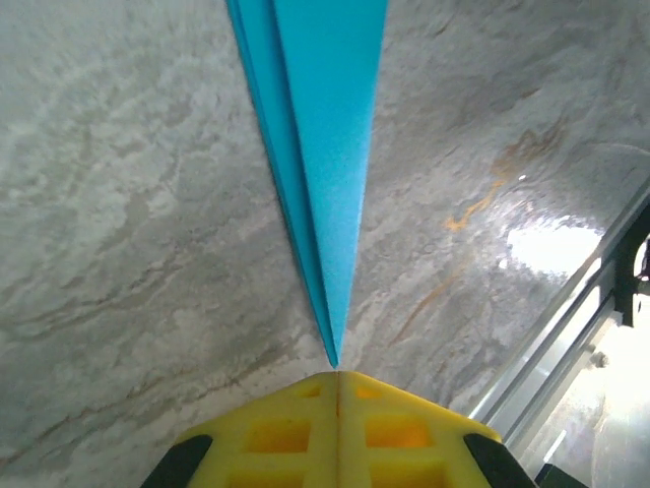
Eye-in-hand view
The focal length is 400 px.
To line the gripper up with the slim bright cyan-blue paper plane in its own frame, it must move seven centimetres up.
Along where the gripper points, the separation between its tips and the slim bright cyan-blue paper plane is two centimetres.
